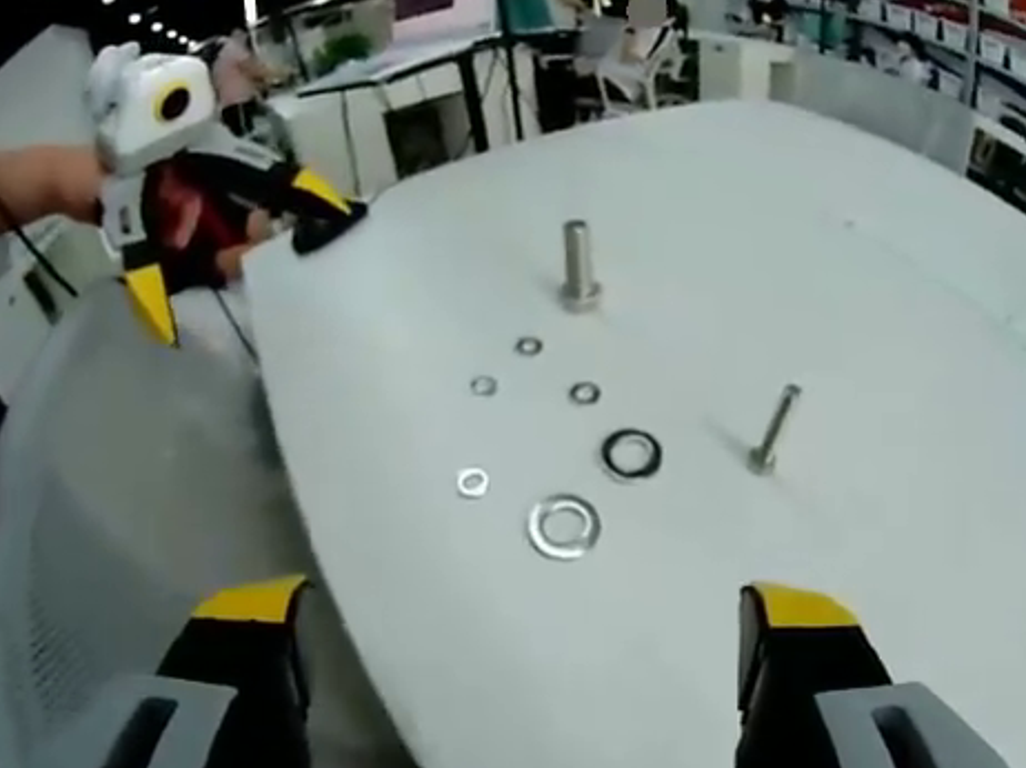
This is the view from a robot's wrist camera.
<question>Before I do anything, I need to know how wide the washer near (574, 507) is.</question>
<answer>3.7 cm</answer>
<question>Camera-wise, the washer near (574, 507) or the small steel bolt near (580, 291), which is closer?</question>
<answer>the washer</answer>
